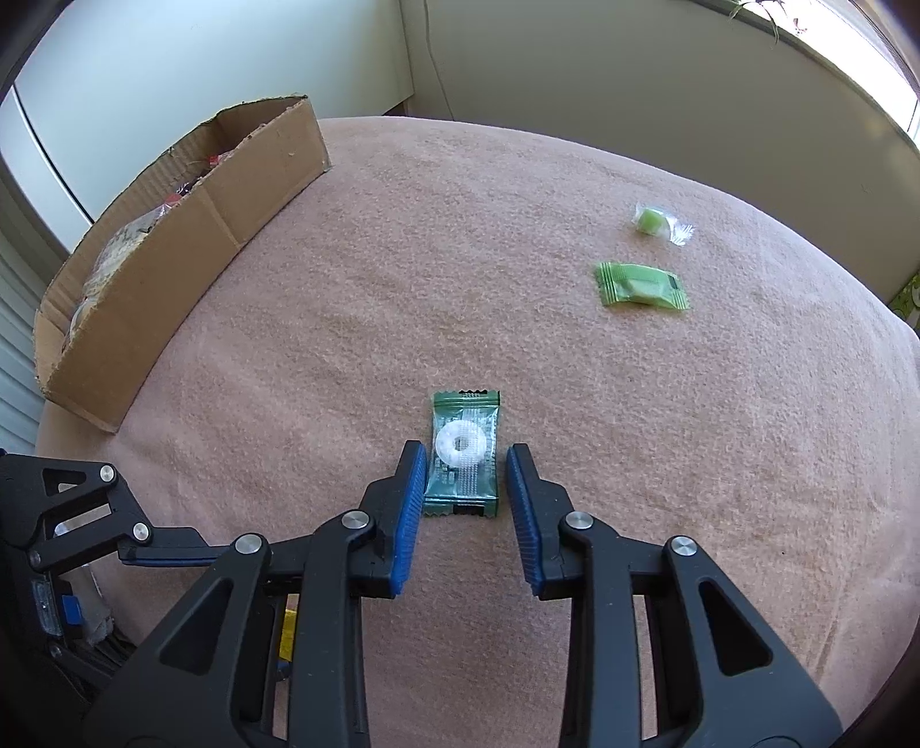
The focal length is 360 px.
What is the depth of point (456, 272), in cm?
16.4
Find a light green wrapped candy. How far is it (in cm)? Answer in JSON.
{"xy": [641, 286], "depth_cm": 14.8}
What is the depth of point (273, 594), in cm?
6.0
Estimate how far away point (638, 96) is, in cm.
39.4
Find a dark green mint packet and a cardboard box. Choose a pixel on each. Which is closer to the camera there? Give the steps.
Dark green mint packet: at (463, 455), depth ≈ 12.0 cm
Cardboard box: at (190, 231), depth ≈ 14.5 cm
Depths: 12.0 < 14.5
Closer: dark green mint packet
